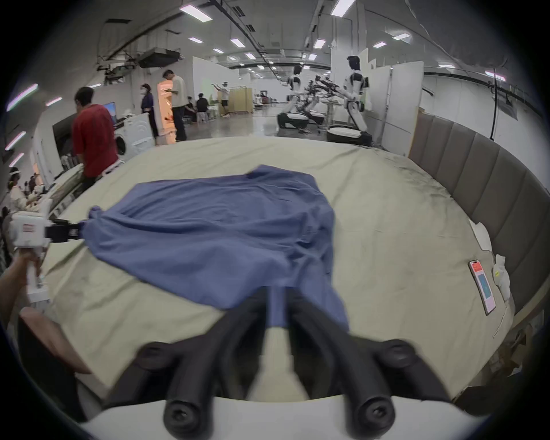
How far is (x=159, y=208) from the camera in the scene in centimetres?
35.3

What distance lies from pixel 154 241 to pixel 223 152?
52.4cm

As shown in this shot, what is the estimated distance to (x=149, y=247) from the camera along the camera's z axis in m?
0.258

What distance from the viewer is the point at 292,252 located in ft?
0.835

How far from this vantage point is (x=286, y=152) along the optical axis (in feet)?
2.153

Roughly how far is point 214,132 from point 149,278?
4.278m

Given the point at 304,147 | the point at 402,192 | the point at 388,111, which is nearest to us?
the point at 402,192

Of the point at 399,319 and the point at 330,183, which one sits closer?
the point at 399,319

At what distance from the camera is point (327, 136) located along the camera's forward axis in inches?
90.78

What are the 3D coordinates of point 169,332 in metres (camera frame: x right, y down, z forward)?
(-0.139, 0.148, 0.153)

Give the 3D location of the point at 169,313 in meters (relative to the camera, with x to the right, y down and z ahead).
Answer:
(-0.147, 0.130, 0.173)

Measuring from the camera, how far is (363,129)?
2022 mm

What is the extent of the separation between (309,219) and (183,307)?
0.836ft

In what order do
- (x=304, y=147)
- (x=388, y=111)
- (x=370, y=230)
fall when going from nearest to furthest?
(x=370, y=230)
(x=304, y=147)
(x=388, y=111)

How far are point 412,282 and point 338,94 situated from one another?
2.537 metres

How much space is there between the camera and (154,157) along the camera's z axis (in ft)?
2.413

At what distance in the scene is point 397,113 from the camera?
73.76 inches

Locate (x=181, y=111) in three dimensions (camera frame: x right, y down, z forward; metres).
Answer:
(-1.969, -2.299, 2.589)

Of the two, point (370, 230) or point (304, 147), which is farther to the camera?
point (304, 147)

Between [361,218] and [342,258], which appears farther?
[361,218]

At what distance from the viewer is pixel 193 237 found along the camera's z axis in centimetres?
28.5

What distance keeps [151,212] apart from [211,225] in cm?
19.8

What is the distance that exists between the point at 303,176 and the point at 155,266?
0.410m
